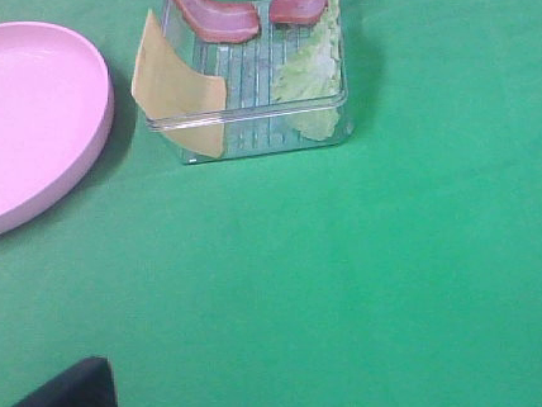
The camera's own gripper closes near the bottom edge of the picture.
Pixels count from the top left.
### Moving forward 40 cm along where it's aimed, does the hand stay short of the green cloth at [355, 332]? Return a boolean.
false

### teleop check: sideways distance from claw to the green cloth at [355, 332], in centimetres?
0.8 to the right

